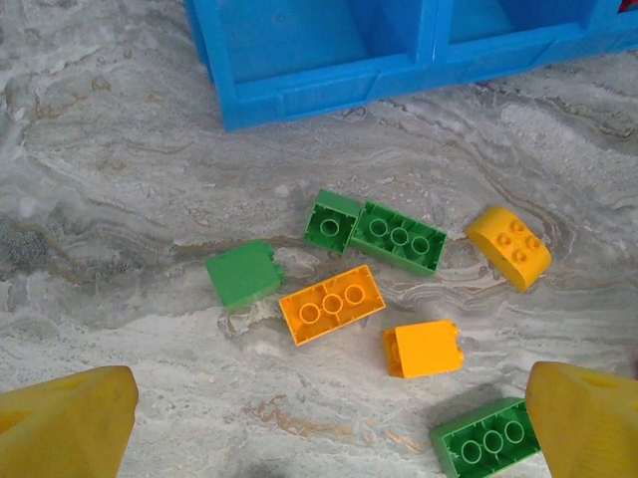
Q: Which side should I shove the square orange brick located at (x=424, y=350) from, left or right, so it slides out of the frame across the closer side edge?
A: left
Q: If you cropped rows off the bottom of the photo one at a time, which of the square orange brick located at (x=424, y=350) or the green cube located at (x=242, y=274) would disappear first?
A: the square orange brick
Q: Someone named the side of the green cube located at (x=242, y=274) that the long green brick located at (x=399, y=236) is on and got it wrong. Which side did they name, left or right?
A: left
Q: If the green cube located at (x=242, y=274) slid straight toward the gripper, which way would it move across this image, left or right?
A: right
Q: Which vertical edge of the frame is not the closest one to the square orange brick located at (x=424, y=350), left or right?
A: left
